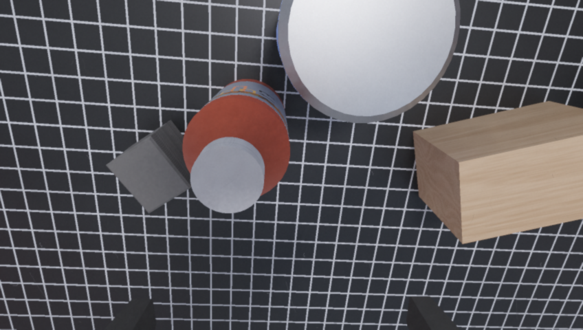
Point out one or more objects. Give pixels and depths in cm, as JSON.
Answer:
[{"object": "can", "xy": [366, 53], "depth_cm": 13.5}, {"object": "block", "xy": [154, 168], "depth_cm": 21.4}, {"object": "bottle", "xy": [237, 146], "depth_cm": 13.5}]

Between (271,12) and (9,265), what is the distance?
0.301 m

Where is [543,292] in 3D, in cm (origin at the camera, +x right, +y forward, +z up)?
(24.4, 32.6, -12.4)

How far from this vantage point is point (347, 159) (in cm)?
26.8

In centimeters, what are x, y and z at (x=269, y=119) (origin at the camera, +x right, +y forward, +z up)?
(-1.1, 16.3, 2.2)

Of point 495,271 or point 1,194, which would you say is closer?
point 1,194

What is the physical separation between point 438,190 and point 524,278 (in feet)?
0.554

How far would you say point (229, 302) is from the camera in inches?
12.32

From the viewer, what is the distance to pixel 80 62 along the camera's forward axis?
0.234 m

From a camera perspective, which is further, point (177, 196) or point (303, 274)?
point (303, 274)

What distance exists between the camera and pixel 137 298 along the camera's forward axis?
30.6 cm

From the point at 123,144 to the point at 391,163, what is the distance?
20.9cm

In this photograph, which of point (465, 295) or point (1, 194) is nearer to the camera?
point (1, 194)

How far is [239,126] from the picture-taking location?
15.2 centimetres

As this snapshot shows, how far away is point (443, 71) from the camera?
14.1 cm

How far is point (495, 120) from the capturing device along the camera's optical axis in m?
0.245

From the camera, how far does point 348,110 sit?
0.142 m

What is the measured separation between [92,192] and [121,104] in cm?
7.8
